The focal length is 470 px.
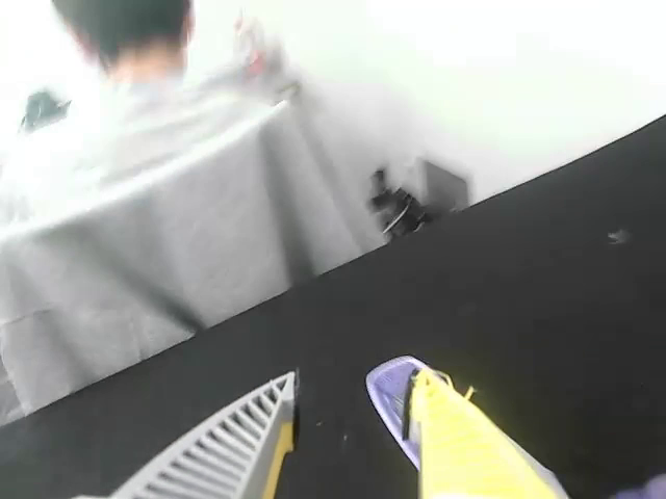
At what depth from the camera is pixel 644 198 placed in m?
0.53

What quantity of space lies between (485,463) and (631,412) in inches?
13.75

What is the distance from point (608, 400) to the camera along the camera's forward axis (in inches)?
14.80

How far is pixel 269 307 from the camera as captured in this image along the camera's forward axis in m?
0.57

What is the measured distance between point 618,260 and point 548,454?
0.23 meters

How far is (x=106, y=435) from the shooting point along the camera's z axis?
501 mm

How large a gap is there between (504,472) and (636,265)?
1.519ft

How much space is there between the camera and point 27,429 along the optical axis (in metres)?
0.54

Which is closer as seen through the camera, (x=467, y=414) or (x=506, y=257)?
(x=467, y=414)

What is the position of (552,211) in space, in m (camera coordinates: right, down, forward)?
(0.270, -0.040, 0.557)

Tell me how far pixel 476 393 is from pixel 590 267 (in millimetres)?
186

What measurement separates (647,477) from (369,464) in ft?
0.66

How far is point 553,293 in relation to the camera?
0.47 meters

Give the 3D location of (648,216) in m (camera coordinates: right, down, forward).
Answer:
(0.351, -0.031, 0.509)

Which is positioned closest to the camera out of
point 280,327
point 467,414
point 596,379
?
point 467,414

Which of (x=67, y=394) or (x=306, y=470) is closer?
(x=306, y=470)

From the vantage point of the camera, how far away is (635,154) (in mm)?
595

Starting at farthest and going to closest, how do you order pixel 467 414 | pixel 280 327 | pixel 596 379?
1. pixel 280 327
2. pixel 596 379
3. pixel 467 414

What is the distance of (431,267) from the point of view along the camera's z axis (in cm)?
54.2

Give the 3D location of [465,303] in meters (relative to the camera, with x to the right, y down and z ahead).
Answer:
(0.149, 0.060, 0.490)

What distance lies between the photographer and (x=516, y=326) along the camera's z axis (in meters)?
0.45

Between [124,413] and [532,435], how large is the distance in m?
0.41
